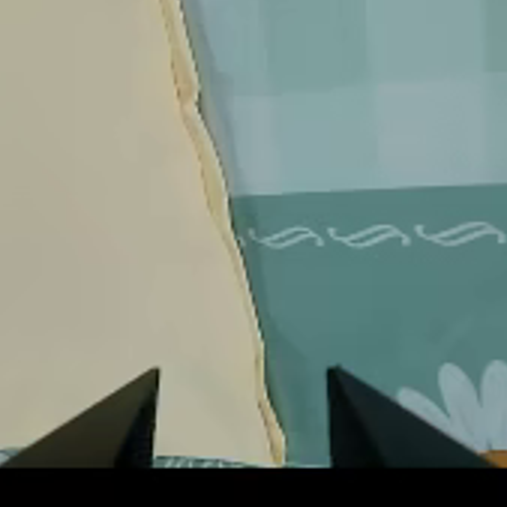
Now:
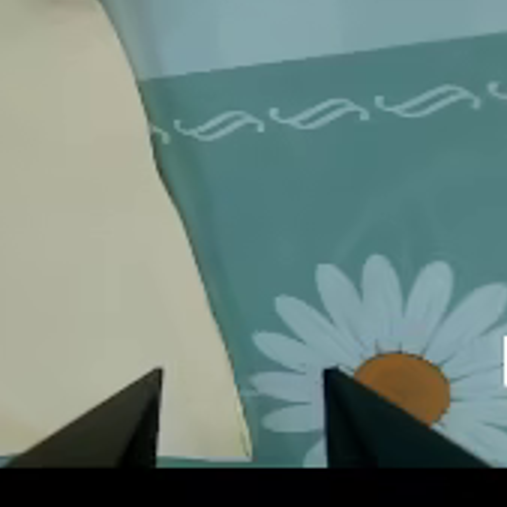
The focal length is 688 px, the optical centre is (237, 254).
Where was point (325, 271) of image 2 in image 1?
[448, 371]
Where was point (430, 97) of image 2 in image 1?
out of view
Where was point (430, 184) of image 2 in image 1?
out of view
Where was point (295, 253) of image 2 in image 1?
[422, 349]
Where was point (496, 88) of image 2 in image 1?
out of view
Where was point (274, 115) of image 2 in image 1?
[420, 231]
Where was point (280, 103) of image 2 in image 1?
[425, 220]
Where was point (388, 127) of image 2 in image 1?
out of view
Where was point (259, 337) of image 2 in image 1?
hidden
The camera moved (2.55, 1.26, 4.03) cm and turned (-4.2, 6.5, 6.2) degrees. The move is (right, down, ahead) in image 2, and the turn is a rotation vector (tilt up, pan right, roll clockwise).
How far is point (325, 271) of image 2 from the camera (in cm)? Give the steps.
In image 1: (448, 371)
Lens distortion: small
Without the rotation = (448, 371) rotated by (4.2, -6.5, -6.2) degrees = (372, 299)
Disparity in x = 372 - 325 = 47 px
Pixels from centre = 372 - 237 = 135 px
Depth = (focal length · move right - pixels from centre · move ahead) / disparity = (688 · 2.55 - 135 · 4.03) / 47 = (1754.4 - 544.05) / 47 = 1210.35 / 47 = 25.8 cm
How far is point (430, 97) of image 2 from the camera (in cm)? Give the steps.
In image 1: out of view, so can't triangulate
Estimated depth ≈ 22.8 cm
